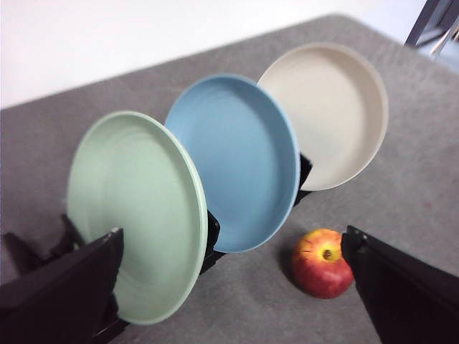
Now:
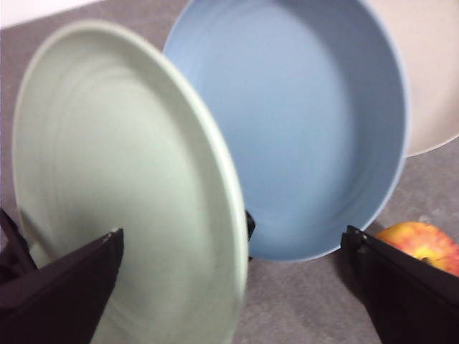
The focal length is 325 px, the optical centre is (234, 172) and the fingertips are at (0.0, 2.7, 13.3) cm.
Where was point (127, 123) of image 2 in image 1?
[145, 164]
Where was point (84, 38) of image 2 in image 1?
[122, 118]
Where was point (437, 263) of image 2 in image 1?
[335, 253]
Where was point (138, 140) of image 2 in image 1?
[150, 173]
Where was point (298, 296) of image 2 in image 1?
[252, 281]
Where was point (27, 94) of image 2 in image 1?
[83, 148]
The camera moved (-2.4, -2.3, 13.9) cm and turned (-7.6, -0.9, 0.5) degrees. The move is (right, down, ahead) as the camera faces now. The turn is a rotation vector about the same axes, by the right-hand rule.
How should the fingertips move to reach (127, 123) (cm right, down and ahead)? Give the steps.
Same point in image 1: (145, 164)
Lens distortion: small
Corrected for the turn = (145, 164) rotated by (7.6, 0.9, -0.5) degrees = (149, 121)
Disparity in x = 149 - 127 = 22 px
Pixels from centre = 149 - 234 = -85 px
Depth = (focal length * move right - pixels from centre * move ahead) / disparity = (325 * (-2.4) - (-85) * 13.9) / 22 = (-780 - (-1181.5)) / 22 = 401.5 / 22 = 18.2 cm
Right of the camera = (x - centre x) * depth / focal length = (127 - 234) * 18.2 / 325 = -6.0 cm
Down from the camera = (y - centre y) * depth / focal length = (123 - 172) * 18.2 / 325 = -2.7 cm
Offset = (right, down, depth) - fingertips = (-6.0, -2.7, 18.2) - (0.0, 2.7, 13.3) = (-6.0, -5.4, 4.9) cm
Between the fingers? no
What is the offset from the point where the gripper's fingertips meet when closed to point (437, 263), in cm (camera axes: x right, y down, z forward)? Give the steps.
Same point in image 1: (335, 253)
Lens distortion: small
Corrected for the turn = (335, 253) rotated by (7.6, 0.9, -0.5) degrees = (339, 208)
Disparity in x = 339 - 437 = -98 px
Pixels from centre = 339 - 234 = 105 px
Depth = (focal length * move right - pixels from centre * move ahead) / disparity = (325 * (-2.4) - 105 * 13.9) / (-98) = (-780 - 1459.5) / (-98) = -2239.5 / (-98) = 22.9 cm
Right of the camera = (x - centre x) * depth / focal length = (437 - 234) * 22.9 / 325 = 14.3 cm
Down from the camera = (y - centre y) * depth / focal length = (263 - 172) * 22.9 / 325 = 6.4 cm
Offset = (right, down, depth) - fingertips = (14.3, 6.4, 22.9) - (0.0, 2.7, 13.3) = (14.3, 3.7, 9.6) cm
Between the fingers? no
